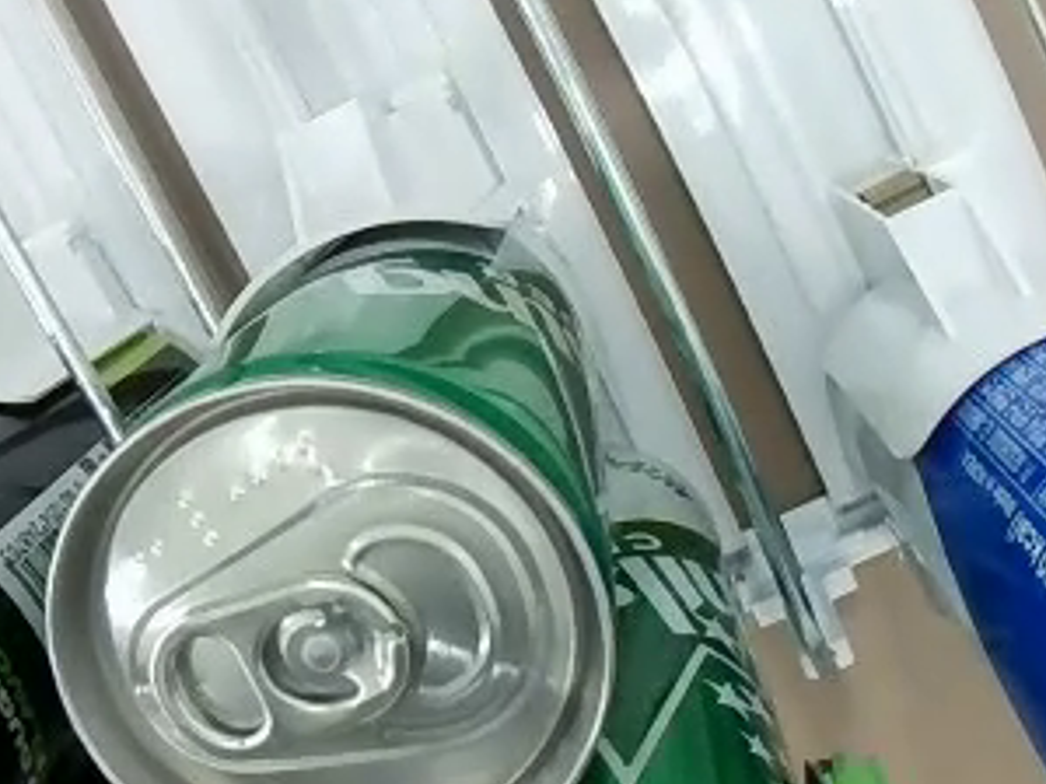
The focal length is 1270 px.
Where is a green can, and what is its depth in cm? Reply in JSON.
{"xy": [330, 624], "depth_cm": 10.8}
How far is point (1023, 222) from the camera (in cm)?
21.8
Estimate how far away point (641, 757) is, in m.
0.124
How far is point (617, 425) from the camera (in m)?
0.234
